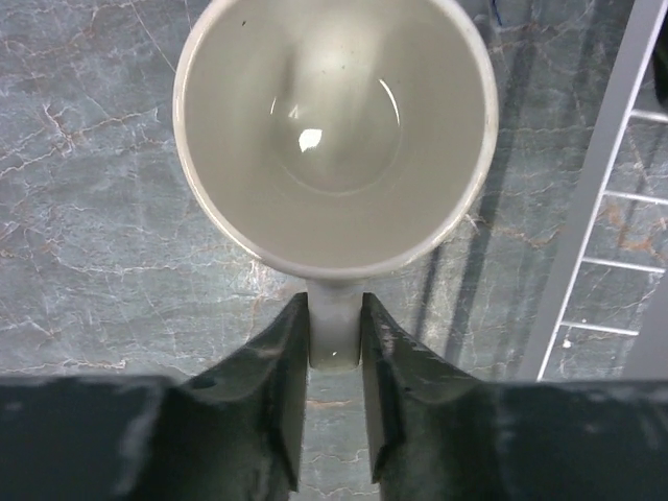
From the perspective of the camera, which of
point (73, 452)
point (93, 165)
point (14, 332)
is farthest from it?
point (14, 332)

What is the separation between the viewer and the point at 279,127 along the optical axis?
14.8cm

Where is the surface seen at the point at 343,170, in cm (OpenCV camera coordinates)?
(0.1, -3.0, 15.7)

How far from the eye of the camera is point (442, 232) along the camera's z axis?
0.10 metres

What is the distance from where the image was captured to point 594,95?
0.17 m

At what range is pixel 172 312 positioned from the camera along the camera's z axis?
208 millimetres

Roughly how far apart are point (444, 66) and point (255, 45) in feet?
0.18

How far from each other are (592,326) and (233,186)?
19.3cm

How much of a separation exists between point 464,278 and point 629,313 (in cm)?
8.8

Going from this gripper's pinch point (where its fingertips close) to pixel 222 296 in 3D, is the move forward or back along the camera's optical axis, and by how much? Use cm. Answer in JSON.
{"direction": "forward", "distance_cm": 5.6}

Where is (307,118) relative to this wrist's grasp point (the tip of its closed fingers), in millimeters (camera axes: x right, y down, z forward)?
(-10, -68, 2)

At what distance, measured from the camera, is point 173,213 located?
192 mm

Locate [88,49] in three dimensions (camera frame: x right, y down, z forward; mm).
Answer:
(-107, -85, 171)

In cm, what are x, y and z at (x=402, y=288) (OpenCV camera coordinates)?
(3.1, 1.9, 20.3)

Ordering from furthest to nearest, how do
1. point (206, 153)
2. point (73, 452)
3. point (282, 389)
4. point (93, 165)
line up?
point (93, 165) > point (206, 153) > point (282, 389) > point (73, 452)

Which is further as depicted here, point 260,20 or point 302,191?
point 302,191

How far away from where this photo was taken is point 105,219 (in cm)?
19.3

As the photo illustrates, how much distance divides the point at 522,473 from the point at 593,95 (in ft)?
0.63

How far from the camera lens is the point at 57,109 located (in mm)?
178

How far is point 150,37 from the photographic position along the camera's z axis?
0.17 metres

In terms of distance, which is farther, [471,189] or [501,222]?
[501,222]

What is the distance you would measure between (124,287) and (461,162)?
0.575ft

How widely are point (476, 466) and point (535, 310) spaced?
0.19m

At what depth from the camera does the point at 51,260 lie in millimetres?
200

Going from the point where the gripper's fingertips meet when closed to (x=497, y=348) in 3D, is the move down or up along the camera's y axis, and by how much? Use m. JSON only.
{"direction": "down", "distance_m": 0.032}

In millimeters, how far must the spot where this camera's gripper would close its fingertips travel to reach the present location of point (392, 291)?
61

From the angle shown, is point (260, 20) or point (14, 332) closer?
point (260, 20)
